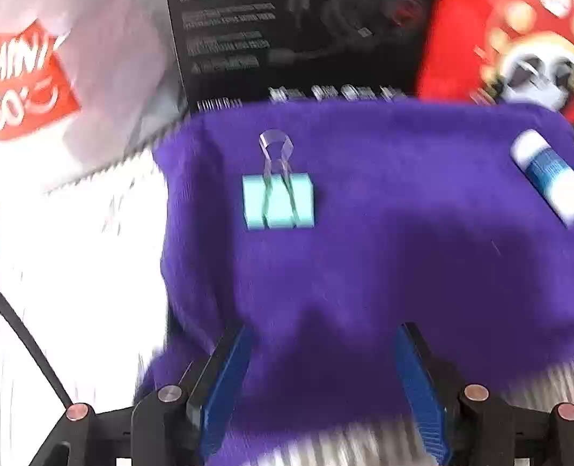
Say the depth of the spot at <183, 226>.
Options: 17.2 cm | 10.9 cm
17.2 cm

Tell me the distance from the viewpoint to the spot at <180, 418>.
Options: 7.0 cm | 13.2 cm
7.0 cm

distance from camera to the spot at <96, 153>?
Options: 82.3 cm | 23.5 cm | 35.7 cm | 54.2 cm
23.5 cm

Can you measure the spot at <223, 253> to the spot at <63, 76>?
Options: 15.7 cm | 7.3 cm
15.7 cm

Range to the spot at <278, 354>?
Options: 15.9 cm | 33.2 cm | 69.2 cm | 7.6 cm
15.9 cm

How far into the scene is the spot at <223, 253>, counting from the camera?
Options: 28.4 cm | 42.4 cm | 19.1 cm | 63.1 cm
19.1 cm

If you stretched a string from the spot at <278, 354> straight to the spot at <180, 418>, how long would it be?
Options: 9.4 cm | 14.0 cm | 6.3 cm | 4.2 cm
9.4 cm

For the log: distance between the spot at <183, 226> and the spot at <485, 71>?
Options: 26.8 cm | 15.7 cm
26.8 cm

